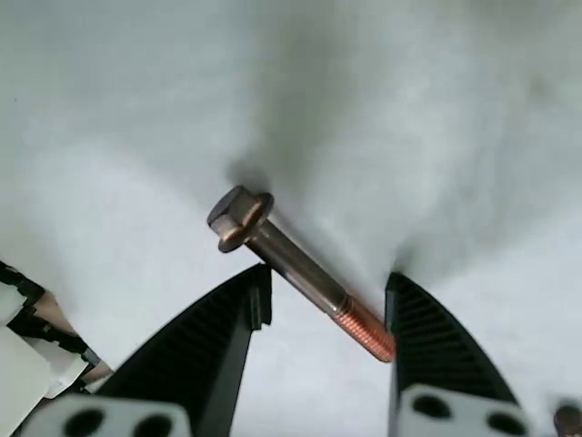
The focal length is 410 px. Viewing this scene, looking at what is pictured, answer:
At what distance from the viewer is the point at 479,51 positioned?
76 mm

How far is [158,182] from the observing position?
130 millimetres

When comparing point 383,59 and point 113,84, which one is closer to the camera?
point 383,59

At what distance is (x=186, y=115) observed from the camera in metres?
0.110

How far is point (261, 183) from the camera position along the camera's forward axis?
0.115 meters

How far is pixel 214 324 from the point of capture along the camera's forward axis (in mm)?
105

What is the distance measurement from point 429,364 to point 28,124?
141 millimetres

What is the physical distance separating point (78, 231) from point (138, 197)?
0.046 metres

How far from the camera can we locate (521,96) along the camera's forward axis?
0.078 metres

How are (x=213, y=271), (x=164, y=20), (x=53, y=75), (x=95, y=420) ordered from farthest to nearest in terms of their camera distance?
1. (x=213, y=271)
2. (x=53, y=75)
3. (x=164, y=20)
4. (x=95, y=420)

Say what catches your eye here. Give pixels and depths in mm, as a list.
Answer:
- copper bolt (296, 273): 122 mm

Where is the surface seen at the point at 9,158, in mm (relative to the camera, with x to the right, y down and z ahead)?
(-104, -22, 152)

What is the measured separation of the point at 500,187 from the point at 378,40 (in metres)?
0.041

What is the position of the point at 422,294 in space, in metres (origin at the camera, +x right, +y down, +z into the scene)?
(0.035, 0.021, 0.112)

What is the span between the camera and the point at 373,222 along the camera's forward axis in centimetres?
10.9

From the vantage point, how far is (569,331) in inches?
4.17

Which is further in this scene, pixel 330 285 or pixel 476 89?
pixel 330 285

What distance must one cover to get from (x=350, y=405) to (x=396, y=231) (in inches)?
3.71
